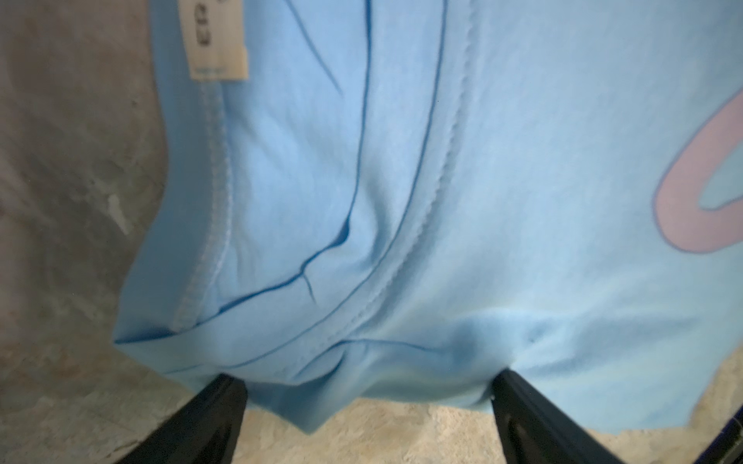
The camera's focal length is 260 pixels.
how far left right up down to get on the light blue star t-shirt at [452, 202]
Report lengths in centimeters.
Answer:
The offset is 2.2 cm to the right and 6.5 cm up.
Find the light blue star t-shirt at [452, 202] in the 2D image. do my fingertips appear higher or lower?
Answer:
The fingertips are lower in the 2D image.
